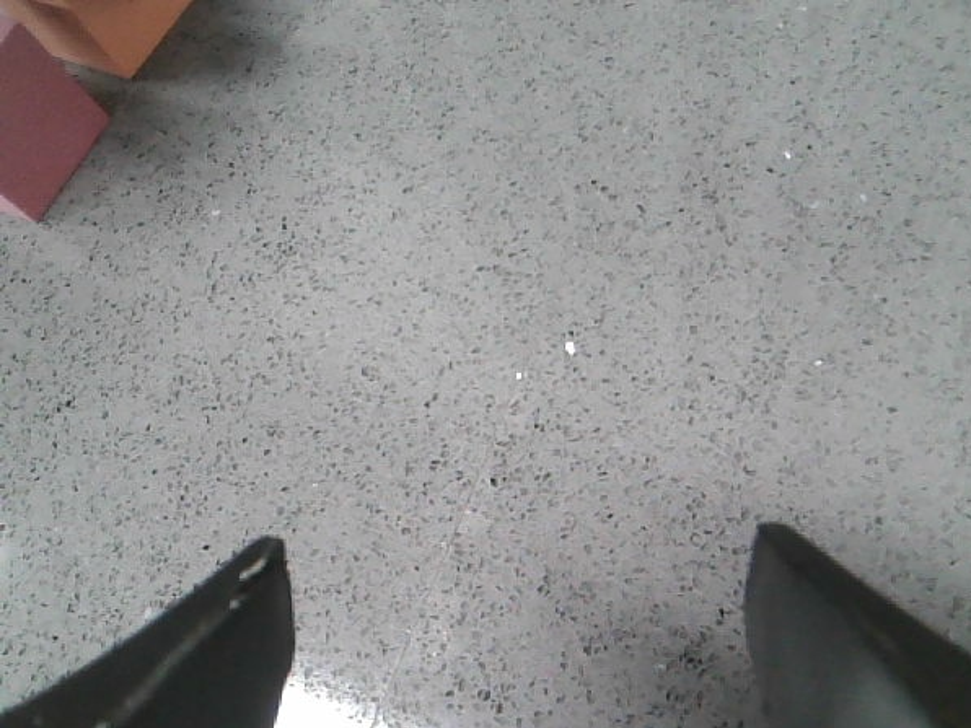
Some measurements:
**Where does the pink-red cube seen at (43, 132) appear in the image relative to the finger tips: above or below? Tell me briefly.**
The pink-red cube seen at (43, 132) appears above the finger tips in the image.

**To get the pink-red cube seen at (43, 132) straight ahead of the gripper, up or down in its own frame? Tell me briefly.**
It's up.

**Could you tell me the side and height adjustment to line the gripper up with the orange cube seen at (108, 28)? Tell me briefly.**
18.6 centimeters left and 8.8 centimeters up should do it.

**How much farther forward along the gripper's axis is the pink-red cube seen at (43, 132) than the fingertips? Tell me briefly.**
25.7 centimeters from the fingertips.

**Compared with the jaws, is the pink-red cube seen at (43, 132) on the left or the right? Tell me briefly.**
Looks like left.

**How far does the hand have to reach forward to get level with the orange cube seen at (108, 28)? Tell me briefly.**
Close to 29.0 centimeters.

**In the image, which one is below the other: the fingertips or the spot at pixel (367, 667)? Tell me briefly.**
In the image, the spot at pixel (367, 667) is below the fingertips.

